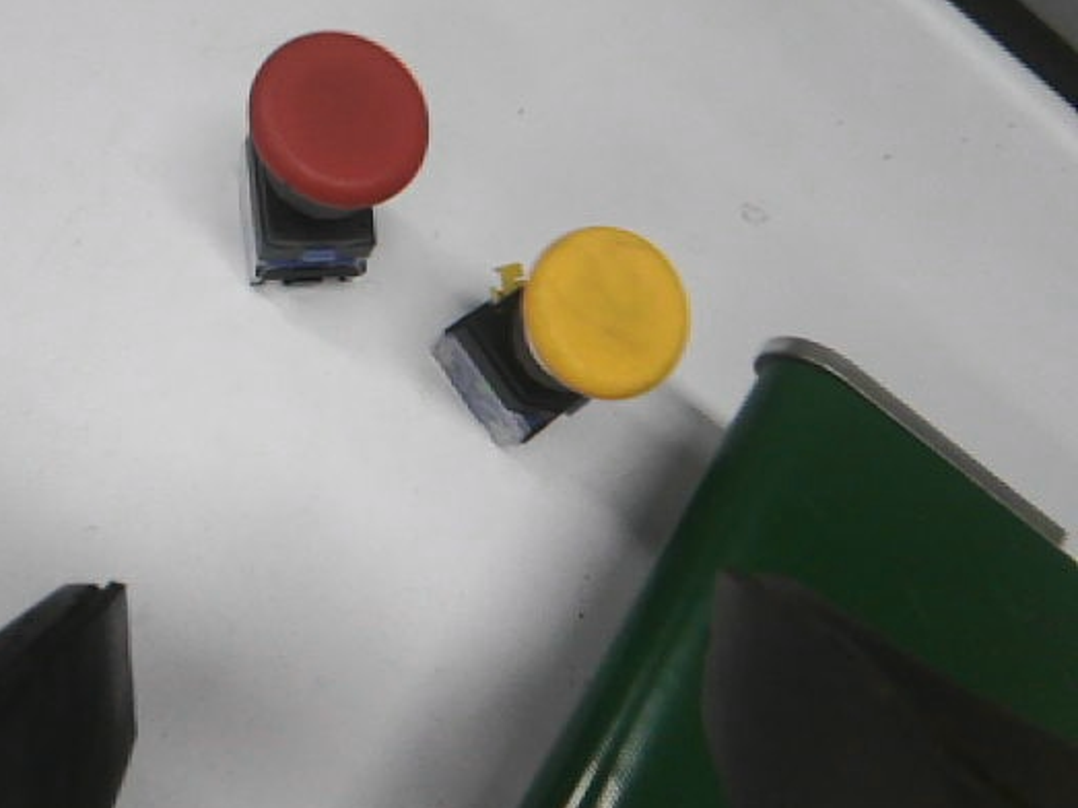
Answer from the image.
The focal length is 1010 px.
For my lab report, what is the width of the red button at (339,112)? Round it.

That'd be about 4 cm.

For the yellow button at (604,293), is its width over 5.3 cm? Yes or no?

No

